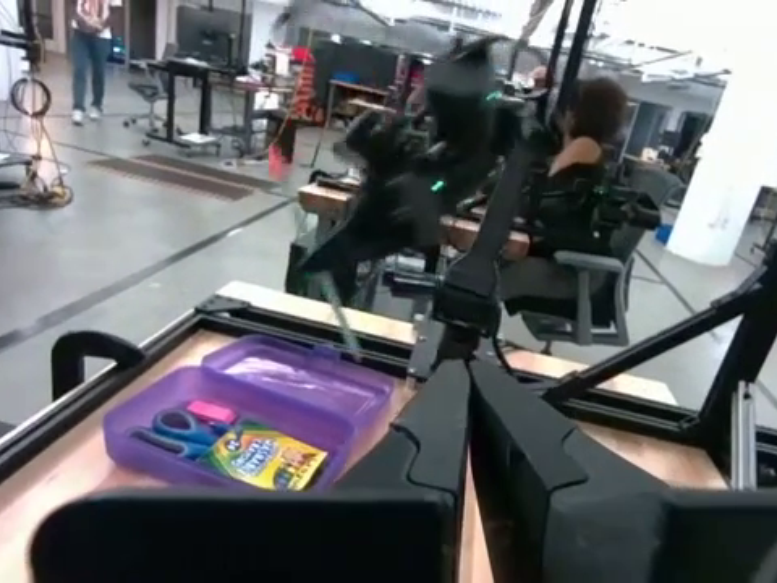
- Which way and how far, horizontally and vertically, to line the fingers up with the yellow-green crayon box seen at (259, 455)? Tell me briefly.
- 169 mm to the left and 254 mm down.
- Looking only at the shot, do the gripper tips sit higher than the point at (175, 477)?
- Yes.
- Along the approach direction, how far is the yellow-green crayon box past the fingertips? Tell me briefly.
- Around 314 mm forward.
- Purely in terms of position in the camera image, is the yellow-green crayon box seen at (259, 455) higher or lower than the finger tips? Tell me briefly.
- The yellow-green crayon box seen at (259, 455) is lower in the camera image.
